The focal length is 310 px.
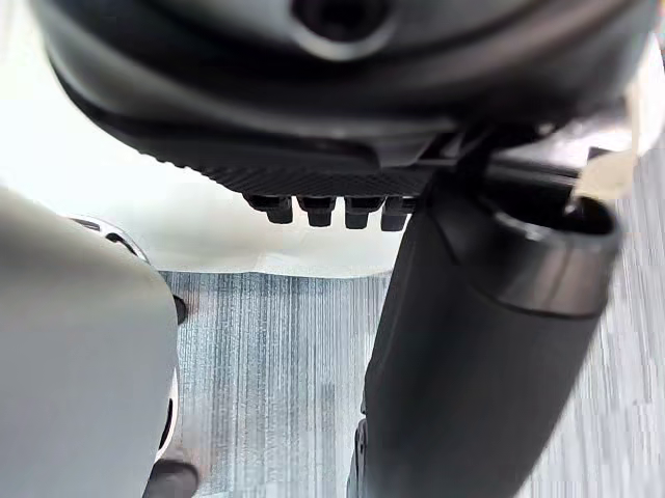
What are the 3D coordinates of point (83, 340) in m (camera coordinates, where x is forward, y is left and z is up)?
(0.119, 0.101, -0.029)

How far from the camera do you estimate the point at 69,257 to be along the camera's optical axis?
111mm

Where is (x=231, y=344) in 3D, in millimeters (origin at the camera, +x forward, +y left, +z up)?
(555, 206, -143)

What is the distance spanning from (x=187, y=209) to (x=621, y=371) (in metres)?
1.339

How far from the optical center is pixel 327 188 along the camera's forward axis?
0.066 metres

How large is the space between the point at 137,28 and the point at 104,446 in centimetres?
17.1

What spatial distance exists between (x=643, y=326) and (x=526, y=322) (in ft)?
4.867

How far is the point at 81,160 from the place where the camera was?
19.2 centimetres

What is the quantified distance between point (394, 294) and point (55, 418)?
130 mm

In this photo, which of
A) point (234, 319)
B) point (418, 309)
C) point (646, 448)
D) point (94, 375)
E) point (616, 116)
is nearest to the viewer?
point (418, 309)

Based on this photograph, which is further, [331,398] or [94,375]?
[331,398]

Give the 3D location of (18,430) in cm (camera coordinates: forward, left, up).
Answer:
(9.1, 10.0, -5.0)

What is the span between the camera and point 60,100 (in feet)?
0.574

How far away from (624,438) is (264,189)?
140.3 cm

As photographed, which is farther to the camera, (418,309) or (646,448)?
(646,448)

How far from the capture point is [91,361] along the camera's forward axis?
0.411ft

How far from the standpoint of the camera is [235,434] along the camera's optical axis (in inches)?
21.39

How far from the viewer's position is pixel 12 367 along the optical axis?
87 mm

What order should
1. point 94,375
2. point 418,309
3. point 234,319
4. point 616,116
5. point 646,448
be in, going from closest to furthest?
point 418,309, point 616,116, point 94,375, point 234,319, point 646,448

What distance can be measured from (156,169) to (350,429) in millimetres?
590

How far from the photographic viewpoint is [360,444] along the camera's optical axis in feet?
0.236

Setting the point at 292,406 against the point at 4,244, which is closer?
the point at 4,244

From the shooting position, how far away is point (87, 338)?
0.121m
